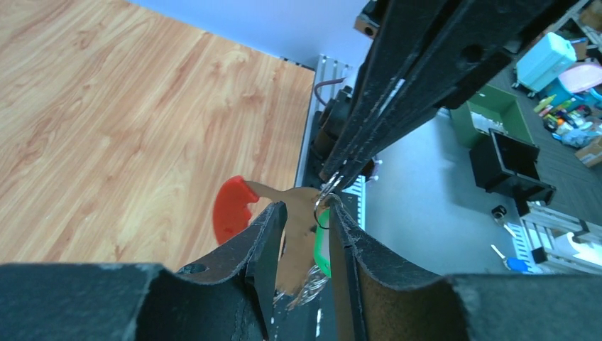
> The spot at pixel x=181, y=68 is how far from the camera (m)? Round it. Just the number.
0.59
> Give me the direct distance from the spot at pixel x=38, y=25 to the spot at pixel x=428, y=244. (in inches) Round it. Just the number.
31
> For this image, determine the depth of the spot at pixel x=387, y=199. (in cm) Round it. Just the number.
57
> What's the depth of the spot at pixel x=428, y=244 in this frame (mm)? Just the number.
544
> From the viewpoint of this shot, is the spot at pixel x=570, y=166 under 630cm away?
Yep
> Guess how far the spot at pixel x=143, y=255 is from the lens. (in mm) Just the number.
385
